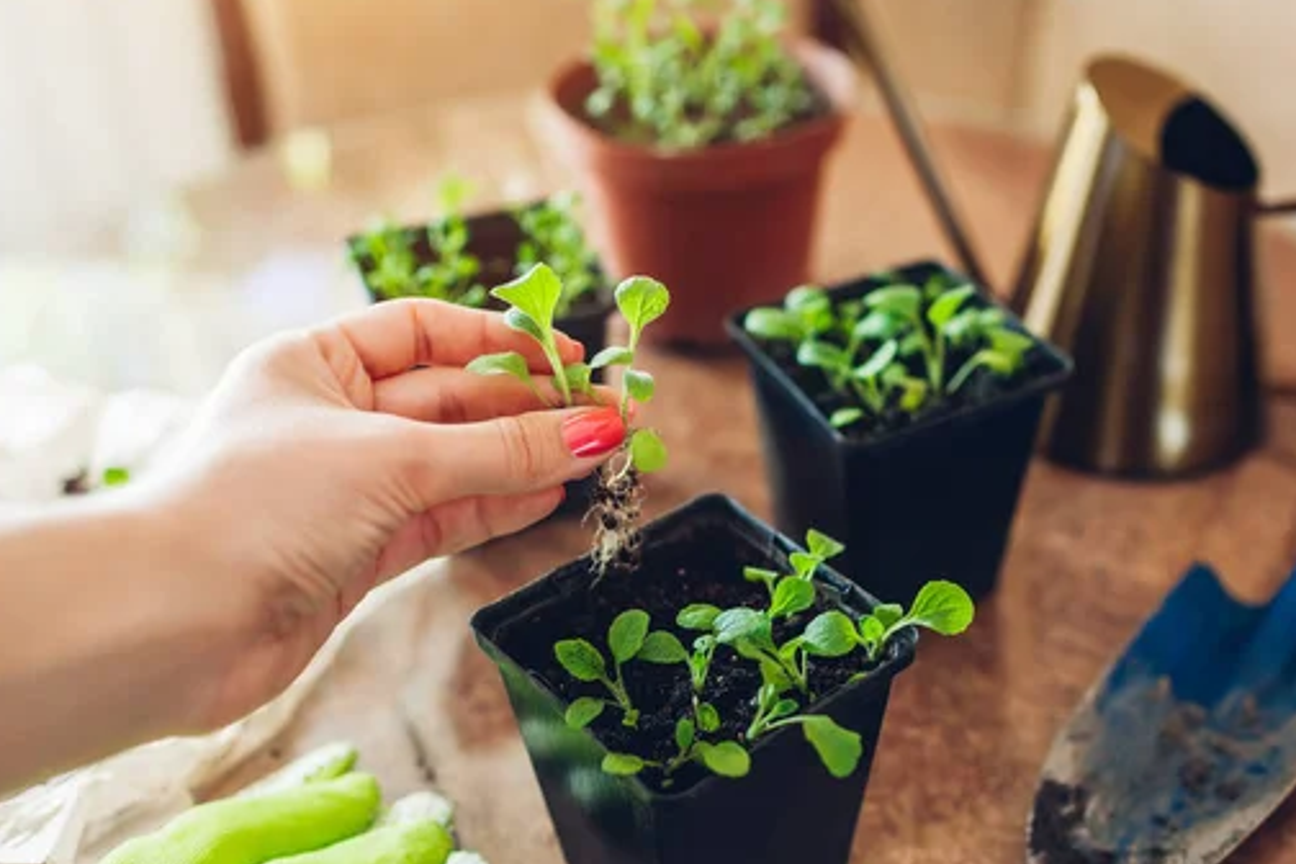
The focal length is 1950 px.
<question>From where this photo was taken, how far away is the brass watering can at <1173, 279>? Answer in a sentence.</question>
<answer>The photo places the brass watering can at <1173, 279> at a depth of 738 millimetres.</answer>
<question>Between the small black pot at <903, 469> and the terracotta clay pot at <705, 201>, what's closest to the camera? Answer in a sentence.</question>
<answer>Of the small black pot at <903, 469> and the terracotta clay pot at <705, 201>, the one in front from the camera's view is the small black pot.</answer>
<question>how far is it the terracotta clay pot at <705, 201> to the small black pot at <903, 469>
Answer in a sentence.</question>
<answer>From the terracotta clay pot at <705, 201> to the small black pot at <903, 469> it is 187 millimetres.</answer>
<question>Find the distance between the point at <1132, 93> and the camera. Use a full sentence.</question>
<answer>The distance between the camera and the point at <1132, 93> comes out to 759 millimetres.</answer>
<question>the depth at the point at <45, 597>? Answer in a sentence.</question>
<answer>The estimated depth of the point at <45, 597> from the camera is 509 millimetres.</answer>
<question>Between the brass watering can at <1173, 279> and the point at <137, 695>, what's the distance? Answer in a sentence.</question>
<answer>Between the brass watering can at <1173, 279> and the point at <137, 695>, the distance is 412 millimetres.</answer>
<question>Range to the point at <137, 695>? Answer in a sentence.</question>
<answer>Measured from the camera, the point at <137, 695> is 526 millimetres away.</answer>
